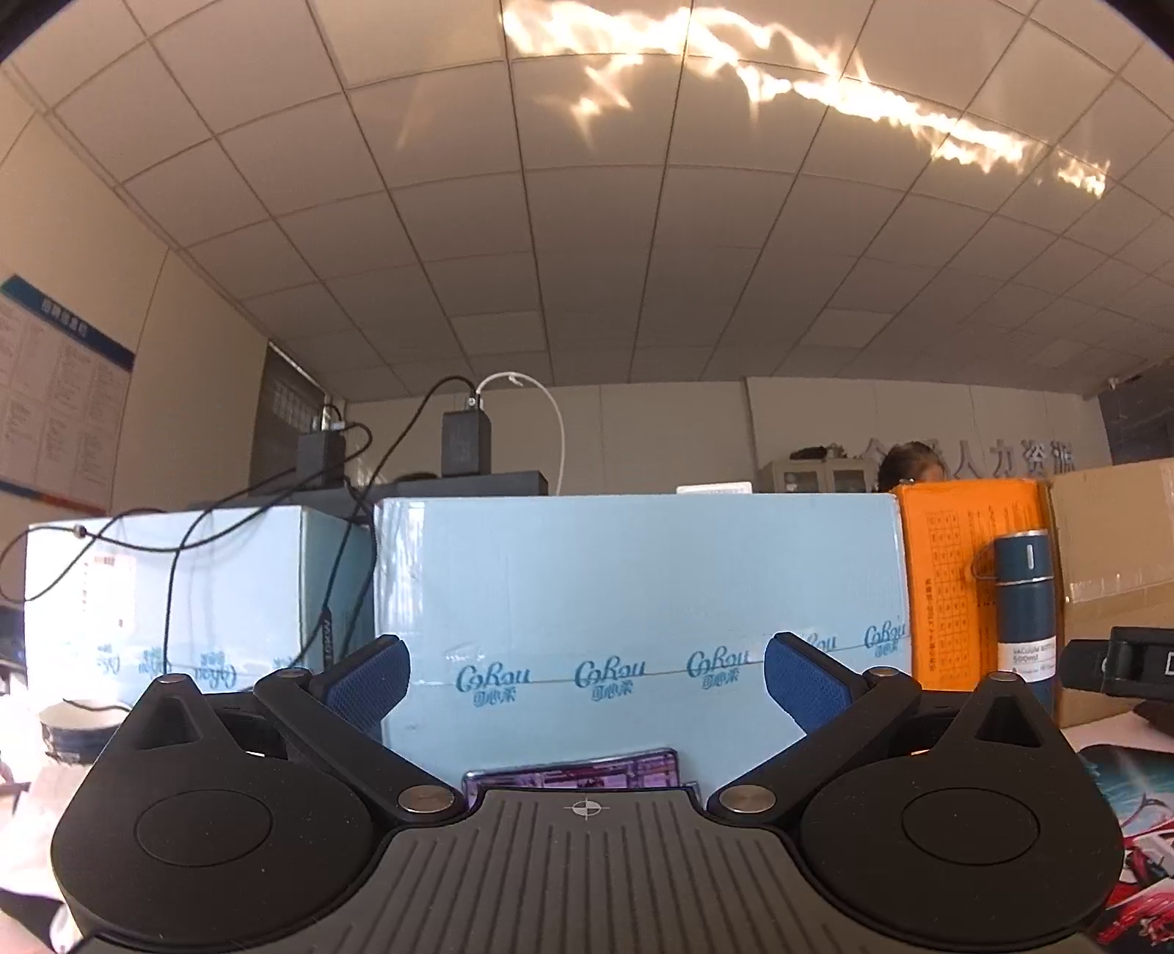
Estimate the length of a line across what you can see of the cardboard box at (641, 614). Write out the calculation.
Physical span ≈ 20.3 cm
Edges: (640, 496), (644, 750)
Apparent span = √((644 − 640)² + (750 − 496)²) = 254 px
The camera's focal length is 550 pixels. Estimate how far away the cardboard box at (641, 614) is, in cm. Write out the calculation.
Depth = focal length × physical span ÷ apparent span = 550 × 20.3 ÷ 254 = 44.0 cm
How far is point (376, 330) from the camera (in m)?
3.35
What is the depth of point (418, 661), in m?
0.38
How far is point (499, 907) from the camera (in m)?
0.04
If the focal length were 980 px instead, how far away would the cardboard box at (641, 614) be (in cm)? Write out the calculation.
Depth = focal length × physical span ÷ apparent span = 980 × 20.3 ÷ 254 = 78.3 cm
